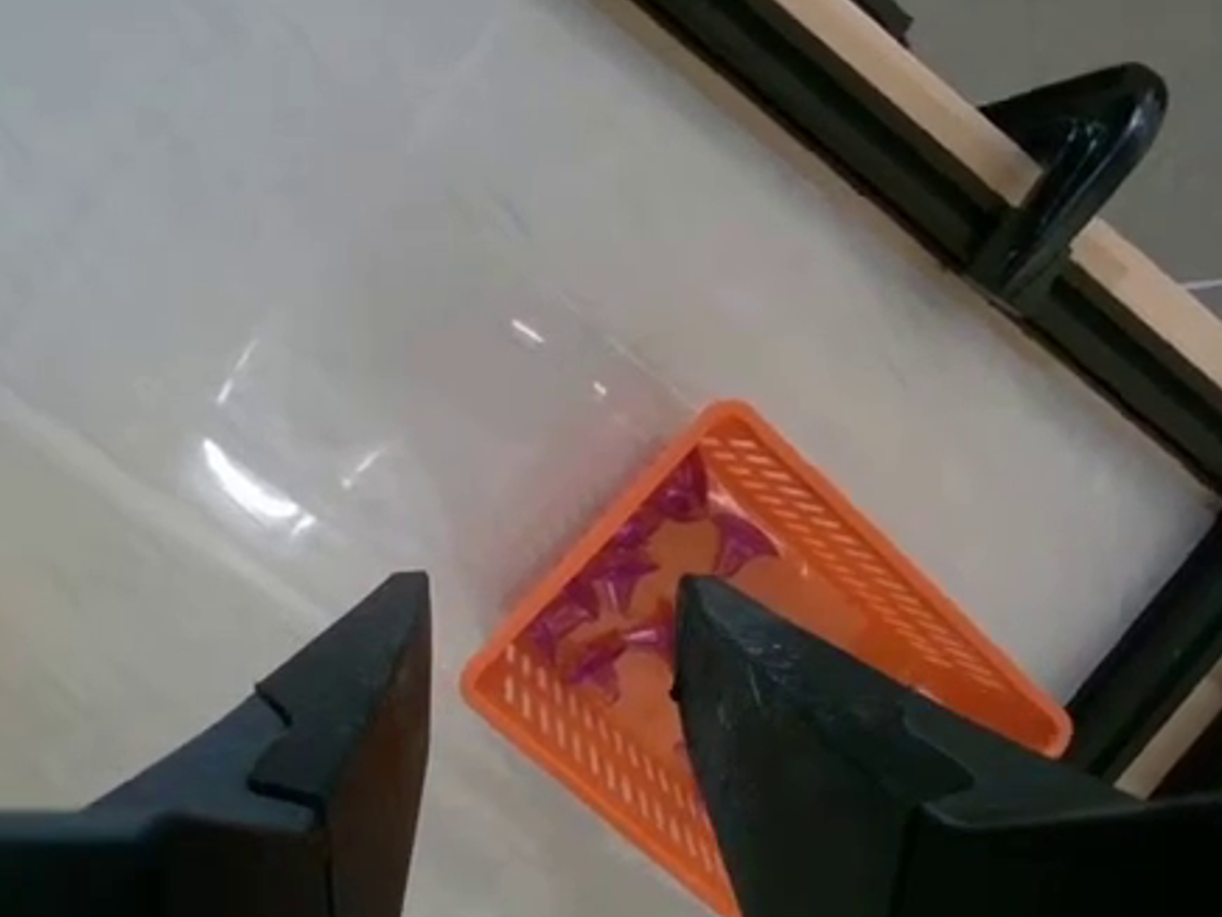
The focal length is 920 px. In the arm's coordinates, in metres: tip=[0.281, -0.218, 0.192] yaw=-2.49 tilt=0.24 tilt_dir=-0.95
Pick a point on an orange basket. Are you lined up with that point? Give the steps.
Orange basket: pixel (732, 514)
Where the gripper would land: (515, 458)
Error right in the picture ~ 0.073 m
Error up in the picture ~ -0.019 m
Picture right, in the arm's axes = (cos(yaw), sin(yaw)) = (cos(-2.49), sin(-2.49)) = (-0.795, -0.606)
Picture up, in the arm's axes = (-sin(yaw), cos(yaw)) = (0.606, -0.795)
Move = error right * picture right + error up * picture up = 0.073 * (-0.795, -0.606) + (-0.019) * (0.606, -0.795) = (-0.070, -0.029) m
Target = tip + move = (0.281, -0.218) + (-0.070, -0.029) = (0.211, -0.247) m
Length of the move = sqrt((-0.070)**2 + (-0.029)**2) = 0.076 m
Lined up (within 0.02 m)? 0.076 >= 0.02, so no
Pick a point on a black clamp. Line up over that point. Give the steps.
Black clamp: pixel (1083, 121)
Where the gripper would land: (515, 458)
Error right in the picture ~ 0.175 m
Error up in the picture ~ 0.106 m
Picture right, in the arm's axes = (cos(yaw), sin(yaw)) = (cos(-2.49), sin(-2.49)) = (-0.795, -0.606)
Picture up, in the arm's axes = (-sin(yaw), cos(yaw)) = (0.606, -0.795)
Move = error right * picture right + error up * picture up = 0.175 * (-0.795, -0.606) + 0.106 * (0.606, -0.795) = (-0.075, -0.190) m
Target = tip + move = (0.281, -0.218) + (-0.075, -0.190) = (0.206, -0.408) m
Length of the move = sqrt((-0.075)**2 + (-0.190)**2) = 0.204 m
Already lined up (within 0.02 m)? 0.204 >= 0.02, so no
